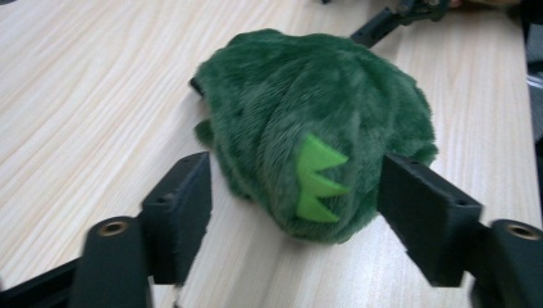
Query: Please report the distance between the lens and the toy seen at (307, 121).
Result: The toy seen at (307, 121) sits about 12.8 cm away.
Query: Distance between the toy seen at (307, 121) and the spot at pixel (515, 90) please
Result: About 23.9 cm apart.
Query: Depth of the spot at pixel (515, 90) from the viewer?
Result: Estimated at 24.8 cm.
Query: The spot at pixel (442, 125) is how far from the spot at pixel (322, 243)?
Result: Roughly 14.3 cm.
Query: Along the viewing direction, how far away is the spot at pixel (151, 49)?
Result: The depth is 25.3 cm.
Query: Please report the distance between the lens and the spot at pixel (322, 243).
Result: About 17.9 cm from the camera.
